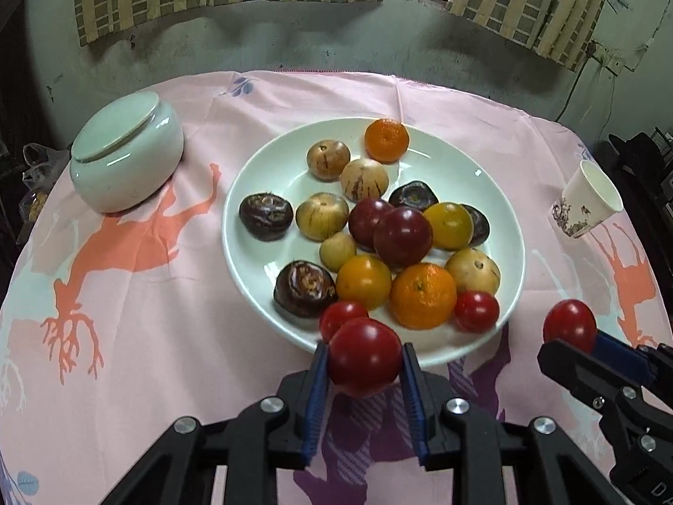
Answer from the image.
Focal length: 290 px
To drag the pink cloth @ 126,307 away from the centre of the photo, which way should it be pulled, right or left?
=> Left
Judging sizes from this photo as if everything were the same distance away, would you overestimate or underestimate the size of the paper cup relative to the red tomato @ 365,357?
=> Underestimate
If the paper cup were nudged slightly leftward in the image, would it get farther sideways from the red tomato @ 365,357?
=> No
Applying a synthetic depth-of-field filter focused right near the lens, which would lose less detail, the red tomato @ 365,357 or the paper cup?
=> The red tomato
To widen the gap between the red tomato @ 365,357 and the paper cup by moving only the red tomato @ 365,357, should it be shoved left or right in the image?
=> Left
After the wrist spins the camera 360 degrees about its viewing axis, where does the pale green lidded bowl @ 126,162 appear, right or left?
=> Left
